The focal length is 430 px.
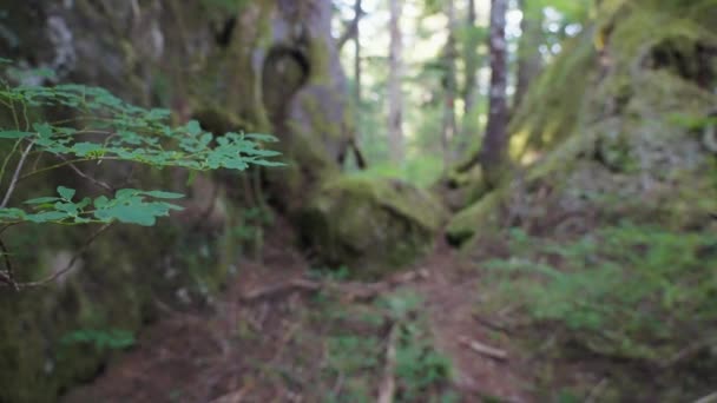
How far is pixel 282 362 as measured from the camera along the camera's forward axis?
3.88m

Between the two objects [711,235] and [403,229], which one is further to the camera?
[403,229]

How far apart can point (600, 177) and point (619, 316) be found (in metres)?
2.88

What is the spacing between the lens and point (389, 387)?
11.7ft

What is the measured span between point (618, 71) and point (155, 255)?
741cm

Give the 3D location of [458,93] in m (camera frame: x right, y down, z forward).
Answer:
(2.92, -3.16, 12.61)

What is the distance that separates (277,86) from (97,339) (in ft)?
17.7

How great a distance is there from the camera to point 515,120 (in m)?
9.41

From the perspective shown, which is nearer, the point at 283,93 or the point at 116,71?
the point at 116,71

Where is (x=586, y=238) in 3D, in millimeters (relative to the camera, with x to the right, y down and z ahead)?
(2565, 418, 4840)

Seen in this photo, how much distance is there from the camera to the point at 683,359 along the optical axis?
11.0 ft

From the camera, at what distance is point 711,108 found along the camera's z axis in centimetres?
594

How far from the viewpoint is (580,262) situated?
437 cm

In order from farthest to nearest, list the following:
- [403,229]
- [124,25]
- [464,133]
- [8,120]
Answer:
[464,133] → [403,229] → [124,25] → [8,120]

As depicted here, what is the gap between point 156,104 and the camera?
14.6ft

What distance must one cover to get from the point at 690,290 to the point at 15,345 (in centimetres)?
479

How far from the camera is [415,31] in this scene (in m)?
17.8

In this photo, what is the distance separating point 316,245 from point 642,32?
6302 millimetres

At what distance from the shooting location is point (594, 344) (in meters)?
3.82

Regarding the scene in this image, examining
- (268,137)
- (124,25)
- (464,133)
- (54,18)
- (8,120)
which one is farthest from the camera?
(464,133)

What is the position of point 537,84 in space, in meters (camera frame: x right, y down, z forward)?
(4.11, -2.70, 9.91)

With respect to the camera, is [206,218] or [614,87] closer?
[206,218]

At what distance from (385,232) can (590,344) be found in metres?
3.13
